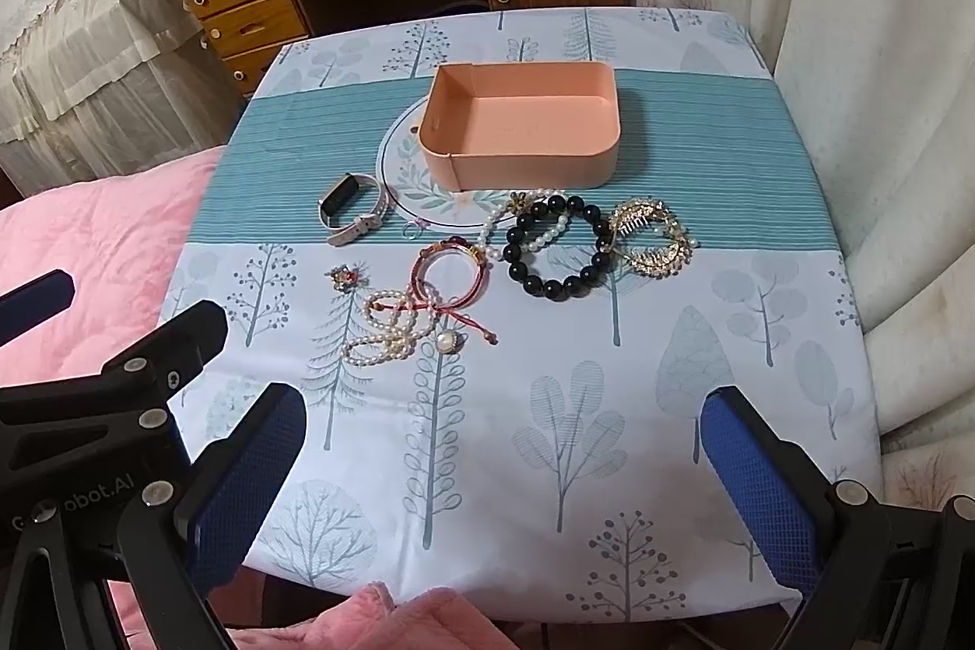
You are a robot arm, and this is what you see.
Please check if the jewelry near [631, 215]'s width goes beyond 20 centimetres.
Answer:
no
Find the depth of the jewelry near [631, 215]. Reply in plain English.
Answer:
Roughly 41.7 centimetres.
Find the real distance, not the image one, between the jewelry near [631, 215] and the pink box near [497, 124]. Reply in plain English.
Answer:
Approximately 18.5 centimetres.
